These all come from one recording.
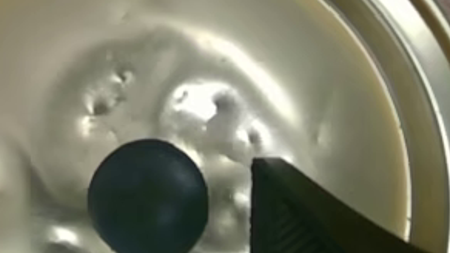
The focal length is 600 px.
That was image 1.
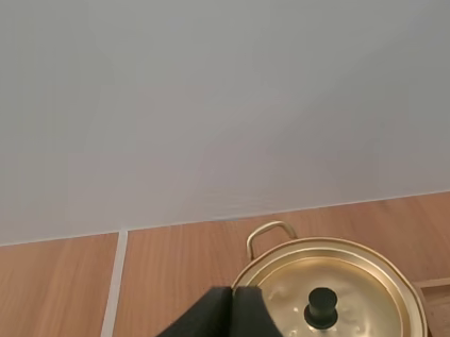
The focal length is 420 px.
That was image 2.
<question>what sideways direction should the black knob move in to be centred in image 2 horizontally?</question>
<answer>Left</answer>
